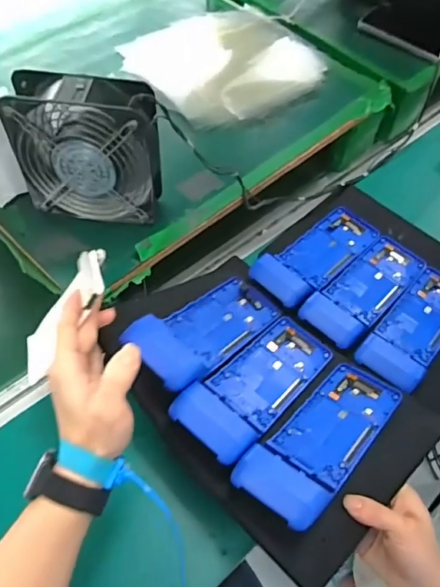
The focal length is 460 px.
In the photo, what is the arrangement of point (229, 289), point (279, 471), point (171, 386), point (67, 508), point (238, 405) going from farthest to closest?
point (229, 289)
point (238, 405)
point (171, 386)
point (279, 471)
point (67, 508)

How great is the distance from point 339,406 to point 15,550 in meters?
0.342

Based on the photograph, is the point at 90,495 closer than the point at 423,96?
Yes

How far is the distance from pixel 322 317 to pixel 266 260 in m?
0.112

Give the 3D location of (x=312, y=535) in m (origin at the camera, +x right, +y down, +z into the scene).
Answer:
(0.085, 0.223, 0.393)

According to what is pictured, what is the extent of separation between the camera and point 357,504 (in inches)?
16.36

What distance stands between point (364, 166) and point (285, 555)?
67.9cm

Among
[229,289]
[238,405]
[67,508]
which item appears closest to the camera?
[67,508]

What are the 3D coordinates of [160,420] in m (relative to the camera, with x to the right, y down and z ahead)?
(-0.059, 0.129, 0.444)

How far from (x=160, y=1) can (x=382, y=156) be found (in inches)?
19.54

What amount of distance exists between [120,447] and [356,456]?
0.236 m

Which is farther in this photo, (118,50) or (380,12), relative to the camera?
(380,12)

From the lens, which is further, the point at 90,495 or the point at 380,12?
the point at 380,12

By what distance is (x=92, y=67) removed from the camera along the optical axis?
2.559 feet

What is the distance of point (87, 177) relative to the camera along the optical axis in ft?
1.779

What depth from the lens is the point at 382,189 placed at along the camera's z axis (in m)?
0.835

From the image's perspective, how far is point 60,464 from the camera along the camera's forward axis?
363 millimetres

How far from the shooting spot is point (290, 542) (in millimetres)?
381

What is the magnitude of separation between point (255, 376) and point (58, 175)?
0.317 metres

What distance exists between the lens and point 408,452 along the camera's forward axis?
53.6cm

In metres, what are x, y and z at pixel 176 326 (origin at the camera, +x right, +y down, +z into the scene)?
(-0.048, 0.041, 0.515)

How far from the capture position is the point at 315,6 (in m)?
0.987

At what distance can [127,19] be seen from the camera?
913 mm
